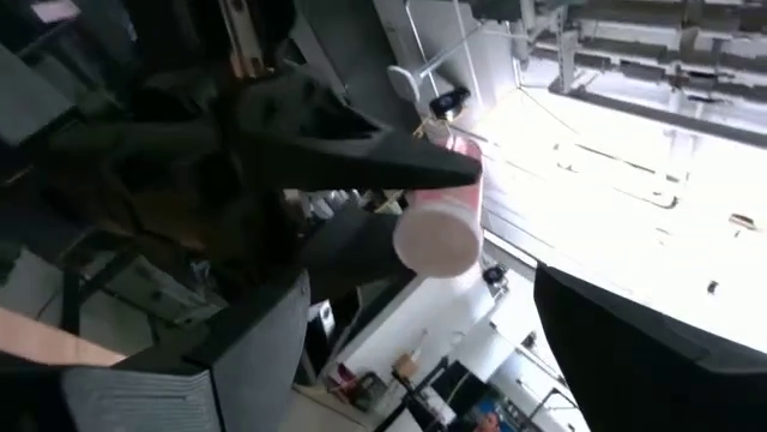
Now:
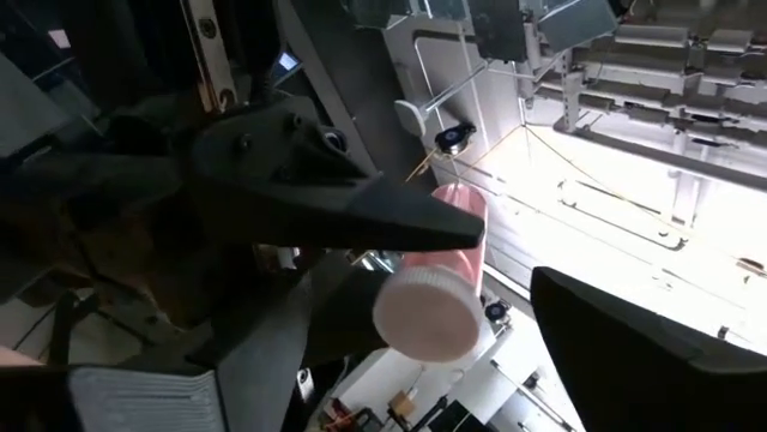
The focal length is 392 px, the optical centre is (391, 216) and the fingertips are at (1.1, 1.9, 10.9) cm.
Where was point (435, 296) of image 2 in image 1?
[446, 220]
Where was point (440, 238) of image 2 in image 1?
[446, 175]
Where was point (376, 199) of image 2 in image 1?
[391, 147]
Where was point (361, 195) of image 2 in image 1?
[378, 144]
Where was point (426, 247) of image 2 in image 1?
[435, 185]
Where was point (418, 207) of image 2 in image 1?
[426, 151]
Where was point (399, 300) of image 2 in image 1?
[417, 225]
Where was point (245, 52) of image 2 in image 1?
[264, 23]
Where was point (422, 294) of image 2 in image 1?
[435, 219]
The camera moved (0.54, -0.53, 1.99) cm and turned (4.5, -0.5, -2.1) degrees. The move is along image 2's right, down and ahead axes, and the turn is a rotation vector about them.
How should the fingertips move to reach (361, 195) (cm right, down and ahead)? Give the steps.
In image 1: (378, 144)
Lens distortion: small
Without the rotation = (378, 144) rotated by (-4.5, 0.5, 2.1) degrees = (384, 175)
Disparity in x = 384 - 361 = 23 px
Pixels from centre = 384 - 391 = -7 px
Depth = (focal length × move right - pixels from centre × move ahead) / disparity = (392 × 0.54 - (-7) × 1.99) / 23 = (211.68 - (-13.93)) / 23 = 225.61 / 23 = 9.8 cm
Right of the camera = (x - centre x) × depth / focal length = (361 - 391) × 9.8 / 392 = -0.8 cm
Down from the camera = (y - centre y) × depth / focal length = (195 - 216) × 9.8 / 392 = -0.5 cm
From the fingertips = (right, down, depth) - fingertips = (-0.8, -0.5, 9.8) - (1.1, 1.9, 10.9) = (-1.9, -2.4, -1.1) cm
Between the fingers? no
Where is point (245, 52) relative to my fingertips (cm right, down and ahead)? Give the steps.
In image 1: (264, 23)
Lens distortion: small
Without the rotation = (264, 23) rotated by (-4.5, 0.5, 2.1) degrees = (278, 56)
Disparity in x = 278 - 245 = 33 px
Pixels from centre = 278 - 391 = -113 px
Depth = (focal length × move right - pixels from centre × move ahead) / disparity = (392 × 0.54 - (-113) × 1.99) / 33 = (211.68 - (-224.87)) / 33 = 436.55 / 33 = 13.2 cm
Right of the camera = (x - centre x) × depth / focal length = (245 - 391) × 13.2 / 392 = -4.9 cm
Down from the camera = (y - centre y) × depth / focal length = (52 - 216) × 13.2 / 392 = -5.5 cm
From the fingertips = (right, down, depth) - fingertips = (-4.9, -5.5, 13.2) - (1.1, 1.9, 10.9) = (-6.0, -7.4, 2.3) cm
Between the fingers? no
